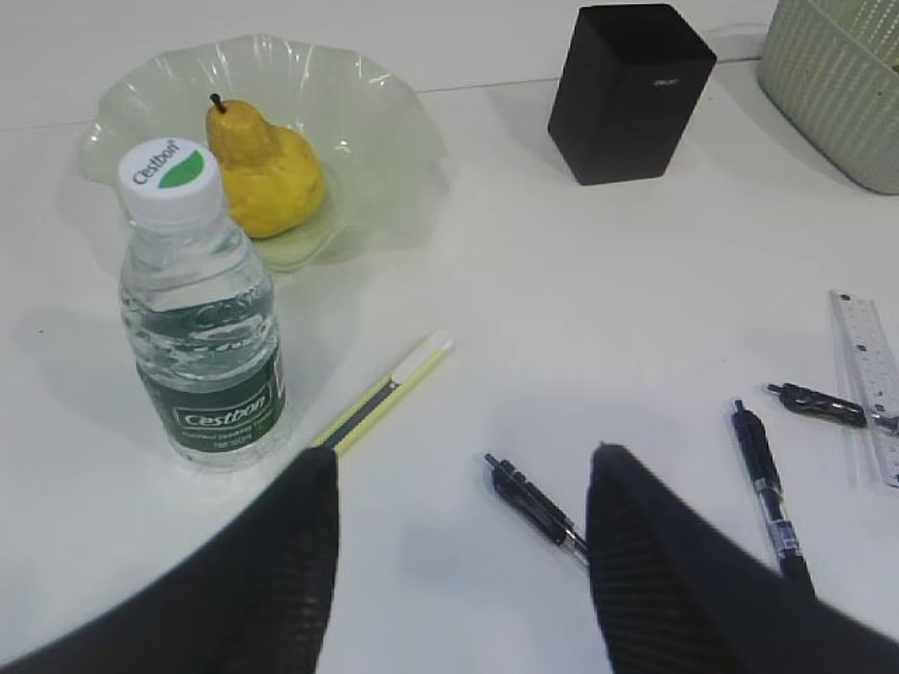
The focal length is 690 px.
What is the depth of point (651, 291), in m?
0.467
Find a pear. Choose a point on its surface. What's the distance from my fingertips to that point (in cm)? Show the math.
Where the fingertips would meet: pixel (463, 497), depth: about 12.0 cm
Pear: pixel (268, 169), depth: about 41.1 cm
Forward = object depth - fingertip depth = 41.1 - 12.0 = 29.1 cm
Right of the fingertips: about -11.0 cm
Down from the fingertips: about -11.9 cm
Distance = sqrt(forward^2 + right^2 + down^2) = sqrt(29.1^2 + (-11.0)^2 + (-11.9)^2) = 33.3 cm
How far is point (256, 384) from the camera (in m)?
0.304
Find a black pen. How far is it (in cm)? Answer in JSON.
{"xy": [534, 506], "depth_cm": 35.2}
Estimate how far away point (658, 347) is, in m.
0.438
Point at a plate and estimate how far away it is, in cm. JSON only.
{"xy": [381, 113], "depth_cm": 49.0}
